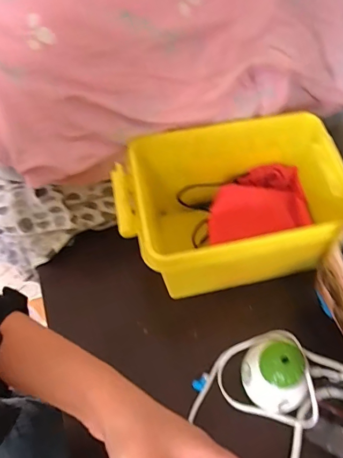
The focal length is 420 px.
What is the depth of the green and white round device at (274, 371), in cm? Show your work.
Edge pixels: (275, 337), (275, 413)
Physical size ≈ 9.4 cm
Size in the image = 413 − 337 = 76 px
Distance from the camera = focal length × physical size / size in the image = 420 × 9.4 / 76 = 51.9 cm
